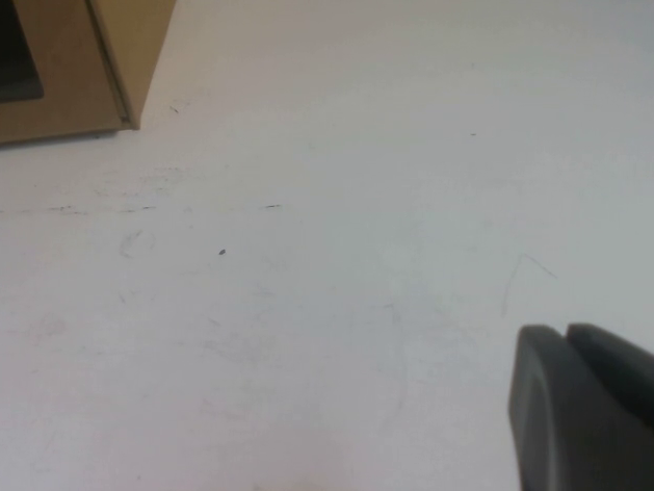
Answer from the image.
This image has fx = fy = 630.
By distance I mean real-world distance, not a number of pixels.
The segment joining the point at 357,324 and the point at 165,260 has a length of 11.9 centimeters.
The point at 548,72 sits 46.7 centimeters from the camera.
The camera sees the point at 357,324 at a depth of 29.6 centimeters.
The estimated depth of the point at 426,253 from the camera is 32.9 centimeters.
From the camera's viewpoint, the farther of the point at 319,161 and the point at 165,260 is the point at 319,161.
